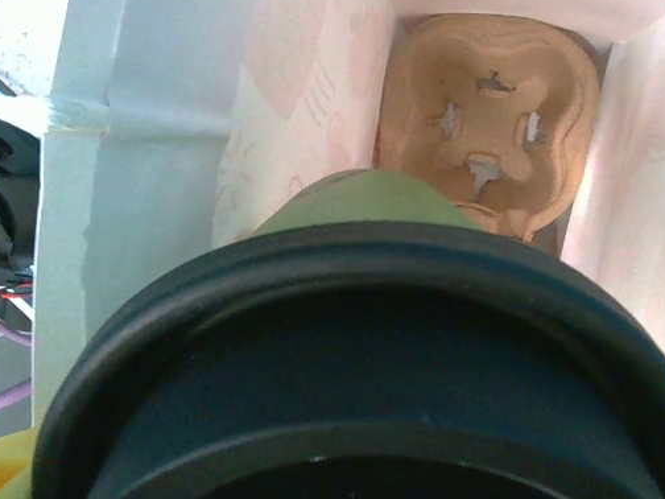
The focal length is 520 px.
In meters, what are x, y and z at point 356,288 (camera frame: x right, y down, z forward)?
(0.003, 0.004, 0.059)

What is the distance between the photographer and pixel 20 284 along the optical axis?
39.6 centimetres

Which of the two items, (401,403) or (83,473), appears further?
(83,473)

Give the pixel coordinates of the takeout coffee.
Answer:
(376, 202)

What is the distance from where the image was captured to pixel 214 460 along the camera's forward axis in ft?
0.16

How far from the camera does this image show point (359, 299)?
2.31 inches

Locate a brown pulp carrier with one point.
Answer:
[488, 130]

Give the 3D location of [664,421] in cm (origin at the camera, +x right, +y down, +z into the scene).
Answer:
(4.1, 2.1, 6.1)

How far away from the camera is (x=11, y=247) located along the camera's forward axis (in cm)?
30.0

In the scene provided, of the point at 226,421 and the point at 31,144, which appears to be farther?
the point at 31,144

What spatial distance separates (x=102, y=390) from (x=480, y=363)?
4.5cm

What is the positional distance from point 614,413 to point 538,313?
15 mm

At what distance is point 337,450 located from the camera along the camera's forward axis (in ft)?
0.16

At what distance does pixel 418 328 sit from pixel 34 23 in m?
0.42

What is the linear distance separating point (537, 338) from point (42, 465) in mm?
64

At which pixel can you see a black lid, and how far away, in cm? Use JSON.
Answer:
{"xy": [376, 354], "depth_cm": 5.3}

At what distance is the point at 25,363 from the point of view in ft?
1.41

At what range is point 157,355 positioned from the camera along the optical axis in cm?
6.4

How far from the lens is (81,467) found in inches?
2.71

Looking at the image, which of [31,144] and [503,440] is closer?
[503,440]
